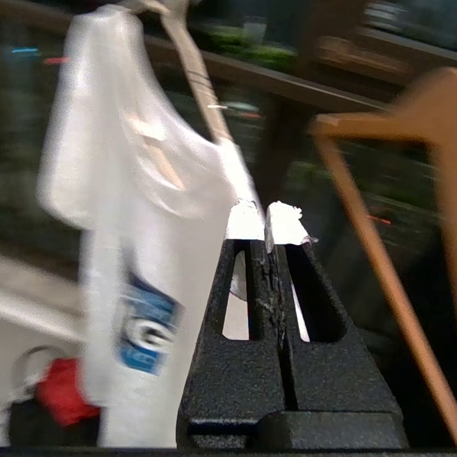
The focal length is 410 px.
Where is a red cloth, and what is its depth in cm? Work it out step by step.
Location: (58, 392)
Edges: (50, 365), (76, 422)
Span in the image = √((76 - 50)² + (422 - 365)²) = 63 px
Actual span ≈ 15.1 cm
Distance = focal length × actual span / span in the image = 410 × 15.1 / 63 = 98.3 cm
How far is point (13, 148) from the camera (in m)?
1.150
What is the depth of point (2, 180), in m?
1.236
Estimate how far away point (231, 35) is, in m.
0.854
